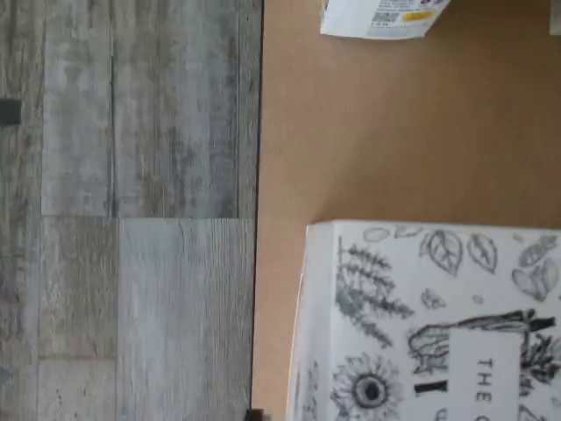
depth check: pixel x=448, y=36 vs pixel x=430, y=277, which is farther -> pixel x=448, y=36
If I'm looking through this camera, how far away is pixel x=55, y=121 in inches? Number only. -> 14.4
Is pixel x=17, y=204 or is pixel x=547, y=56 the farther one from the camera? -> pixel x=17, y=204
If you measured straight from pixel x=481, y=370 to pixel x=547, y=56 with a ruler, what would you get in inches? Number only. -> 9.6
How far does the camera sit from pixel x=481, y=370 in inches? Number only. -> 4.3
